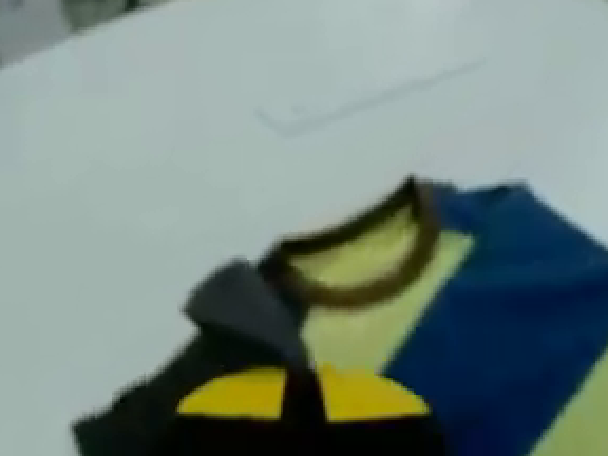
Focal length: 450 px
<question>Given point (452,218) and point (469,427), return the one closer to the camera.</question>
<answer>Point (469,427).</answer>
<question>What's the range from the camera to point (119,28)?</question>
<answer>Around 30.3 inches.</answer>
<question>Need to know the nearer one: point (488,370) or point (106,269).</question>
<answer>Point (488,370).</answer>
